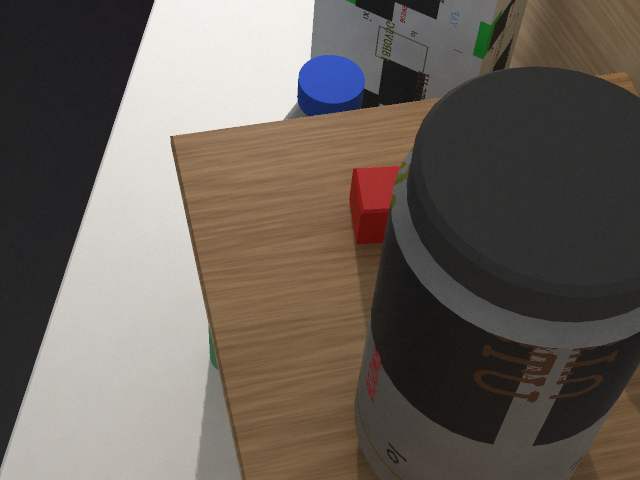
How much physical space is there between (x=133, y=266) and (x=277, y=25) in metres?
0.209

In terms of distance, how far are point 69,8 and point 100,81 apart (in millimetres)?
196

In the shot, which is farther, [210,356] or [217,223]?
[210,356]

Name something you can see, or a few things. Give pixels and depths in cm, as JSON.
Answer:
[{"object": "jar", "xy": [506, 282], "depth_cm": 25.4}]

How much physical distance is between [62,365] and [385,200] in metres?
0.236

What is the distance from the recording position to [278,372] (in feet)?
1.297

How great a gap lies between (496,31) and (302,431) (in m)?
0.242

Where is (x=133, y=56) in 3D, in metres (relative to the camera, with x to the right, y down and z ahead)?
(-0.333, -0.327, 1.959)

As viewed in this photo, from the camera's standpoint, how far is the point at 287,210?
438mm

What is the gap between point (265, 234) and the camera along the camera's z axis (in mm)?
431

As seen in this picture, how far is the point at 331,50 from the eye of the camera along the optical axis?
58.2 cm

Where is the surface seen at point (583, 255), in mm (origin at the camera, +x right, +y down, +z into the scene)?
(62, 4, 257)

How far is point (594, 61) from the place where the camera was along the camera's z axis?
0.536 m

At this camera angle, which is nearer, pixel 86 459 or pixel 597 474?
pixel 597 474

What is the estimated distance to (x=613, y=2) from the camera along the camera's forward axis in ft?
1.664

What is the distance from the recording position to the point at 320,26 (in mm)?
573

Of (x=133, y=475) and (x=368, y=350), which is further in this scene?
(x=133, y=475)

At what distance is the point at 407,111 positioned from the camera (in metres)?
0.473
